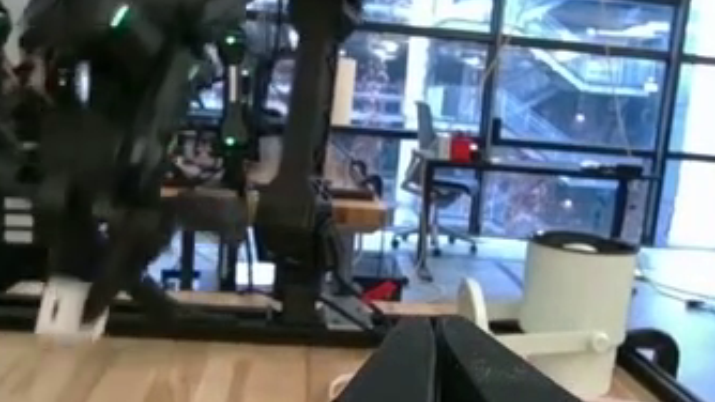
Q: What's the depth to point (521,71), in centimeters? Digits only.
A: 454.7
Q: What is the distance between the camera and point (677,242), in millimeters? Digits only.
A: 4717
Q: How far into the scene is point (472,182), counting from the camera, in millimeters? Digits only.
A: 4501
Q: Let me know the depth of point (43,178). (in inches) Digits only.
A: 18.7
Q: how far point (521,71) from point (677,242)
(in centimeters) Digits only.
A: 161.4
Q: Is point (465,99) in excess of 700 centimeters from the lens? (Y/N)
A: N
